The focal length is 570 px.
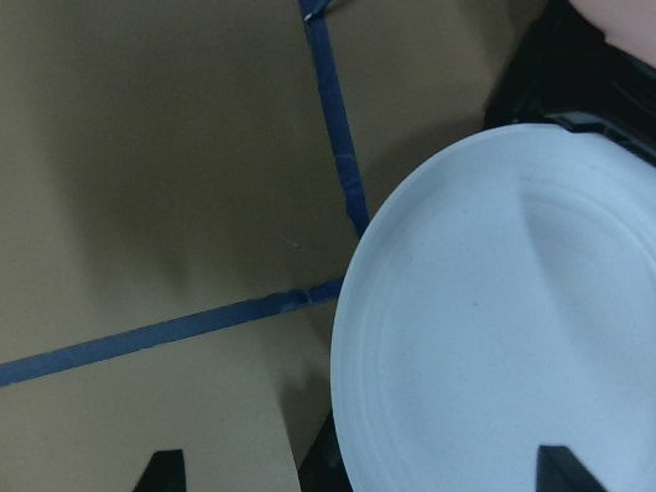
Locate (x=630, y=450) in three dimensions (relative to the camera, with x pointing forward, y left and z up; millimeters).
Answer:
(262, -137, -93)

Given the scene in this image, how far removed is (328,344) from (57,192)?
13.9 cm

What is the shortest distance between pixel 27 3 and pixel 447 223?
196 mm

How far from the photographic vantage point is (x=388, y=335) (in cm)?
23.7

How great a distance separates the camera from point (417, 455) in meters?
0.24

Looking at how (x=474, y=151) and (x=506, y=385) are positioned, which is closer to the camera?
(x=474, y=151)

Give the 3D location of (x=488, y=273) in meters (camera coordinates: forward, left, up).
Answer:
(0.252, -0.070, -0.012)

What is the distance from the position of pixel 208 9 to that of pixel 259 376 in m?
0.17

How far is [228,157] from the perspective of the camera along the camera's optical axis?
25.5 cm

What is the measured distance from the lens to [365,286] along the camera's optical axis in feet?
0.72

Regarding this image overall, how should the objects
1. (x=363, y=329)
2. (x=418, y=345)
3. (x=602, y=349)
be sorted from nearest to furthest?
(x=363, y=329), (x=418, y=345), (x=602, y=349)

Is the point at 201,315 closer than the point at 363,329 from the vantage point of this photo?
No

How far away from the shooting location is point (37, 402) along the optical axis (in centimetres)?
25.2

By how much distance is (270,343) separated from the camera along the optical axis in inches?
10.49

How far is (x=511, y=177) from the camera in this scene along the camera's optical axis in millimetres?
248

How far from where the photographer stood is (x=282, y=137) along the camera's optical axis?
25.8cm

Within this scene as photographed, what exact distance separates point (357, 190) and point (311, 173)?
0.02 metres

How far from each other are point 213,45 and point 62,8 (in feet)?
0.21

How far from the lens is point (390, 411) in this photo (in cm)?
23.8

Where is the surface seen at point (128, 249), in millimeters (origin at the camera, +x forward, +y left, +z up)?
(252, 88, -1)

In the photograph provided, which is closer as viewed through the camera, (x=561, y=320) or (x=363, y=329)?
(x=363, y=329)

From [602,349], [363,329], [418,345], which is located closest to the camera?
[363,329]

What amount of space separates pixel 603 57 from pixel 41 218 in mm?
243
